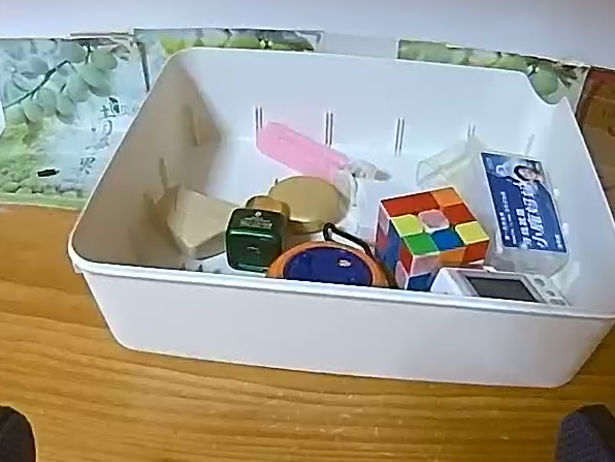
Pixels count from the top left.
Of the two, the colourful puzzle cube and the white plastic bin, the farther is the white plastic bin.
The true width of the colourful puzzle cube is six centimetres.
